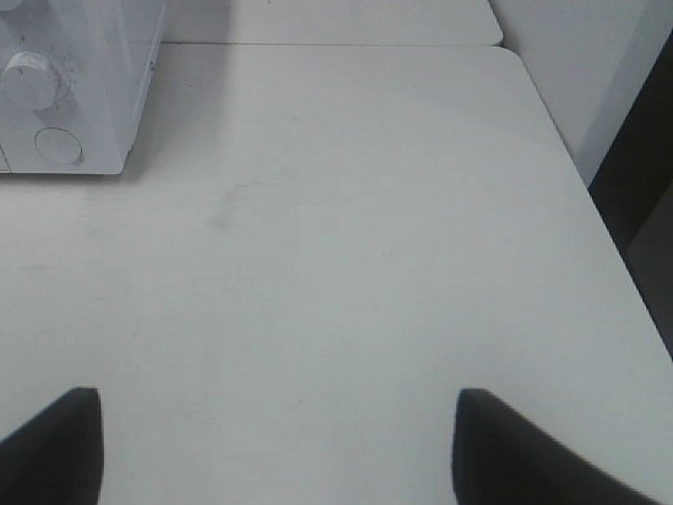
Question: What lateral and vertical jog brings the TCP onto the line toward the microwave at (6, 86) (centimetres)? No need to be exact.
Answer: Left: 19cm / up: 4cm.

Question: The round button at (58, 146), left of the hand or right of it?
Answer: Left.

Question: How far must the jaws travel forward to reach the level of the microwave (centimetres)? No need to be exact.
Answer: 36cm.

